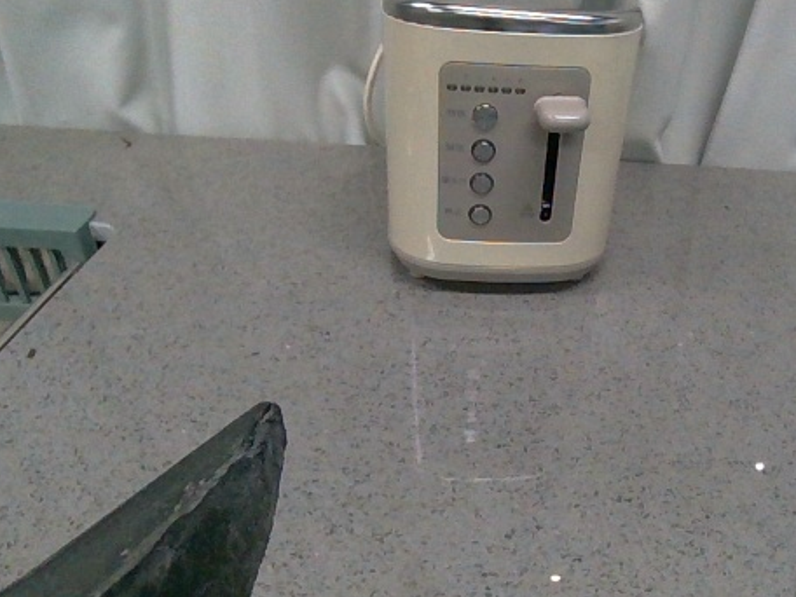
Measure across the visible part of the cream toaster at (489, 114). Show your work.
Physical size ≈ 14.4 cm
Edge pixels: (385, 110), (624, 120)
Size in pixels = sqrt((624 - 385)^2 + (120 - 110)^2) = 239 px
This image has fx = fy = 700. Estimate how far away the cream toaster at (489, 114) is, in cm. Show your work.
Depth = focal length * physical size / size in pixels = 700 * 14.4 / 239 = 42.2 cm
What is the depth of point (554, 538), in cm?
31.6
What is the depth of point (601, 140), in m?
0.424
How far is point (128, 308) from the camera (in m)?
0.448
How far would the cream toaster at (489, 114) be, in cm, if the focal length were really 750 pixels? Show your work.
Depth = focal length * physical size / size in pixels = 750 * 14.4 / 239 = 45.2 cm
